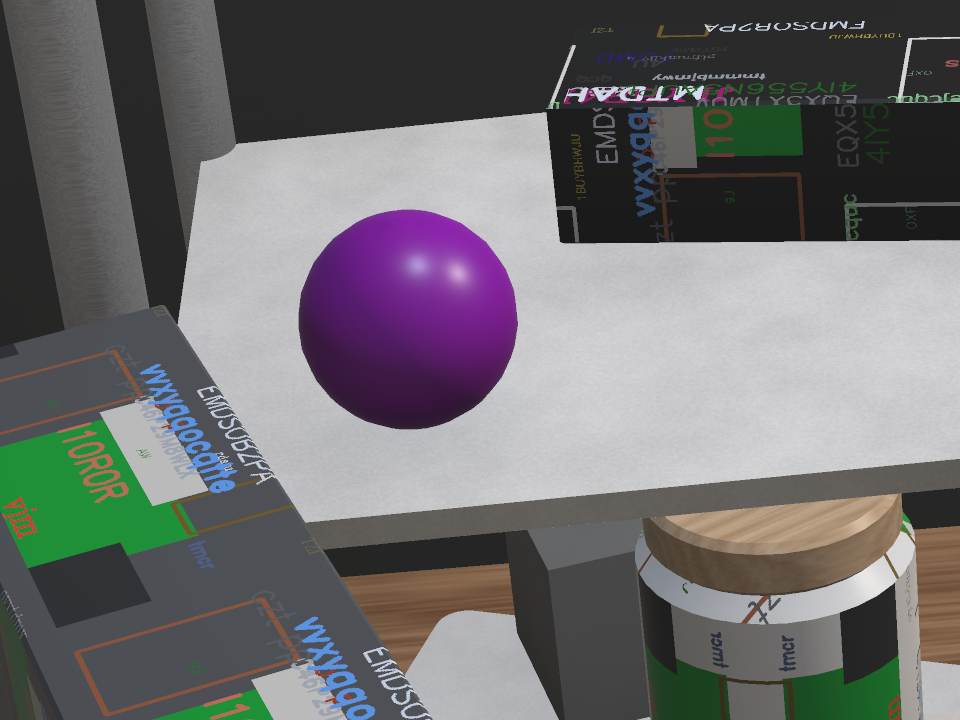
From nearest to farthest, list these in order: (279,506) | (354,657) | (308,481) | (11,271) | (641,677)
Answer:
(354,657)
(279,506)
(308,481)
(641,677)
(11,271)

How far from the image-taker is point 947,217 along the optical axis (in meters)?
0.74

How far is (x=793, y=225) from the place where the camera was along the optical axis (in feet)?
2.45

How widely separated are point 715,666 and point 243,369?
145 mm

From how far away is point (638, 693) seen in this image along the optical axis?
3.066ft

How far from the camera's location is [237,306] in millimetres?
750

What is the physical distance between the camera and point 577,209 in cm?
75.4

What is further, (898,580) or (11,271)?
(11,271)

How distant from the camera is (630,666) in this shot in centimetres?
92.9

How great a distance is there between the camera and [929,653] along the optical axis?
0.96m

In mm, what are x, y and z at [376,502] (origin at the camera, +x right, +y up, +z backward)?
(-21, -30, -666)

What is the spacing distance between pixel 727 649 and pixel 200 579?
10.87 inches

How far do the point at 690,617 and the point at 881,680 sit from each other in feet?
0.17

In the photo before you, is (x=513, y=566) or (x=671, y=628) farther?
(x=513, y=566)

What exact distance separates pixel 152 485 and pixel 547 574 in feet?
1.20

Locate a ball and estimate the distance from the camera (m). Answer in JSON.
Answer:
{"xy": [407, 319], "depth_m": 0.662}

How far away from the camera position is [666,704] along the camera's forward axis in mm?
804

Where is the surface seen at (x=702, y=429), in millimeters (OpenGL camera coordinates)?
(47, -15, -678)
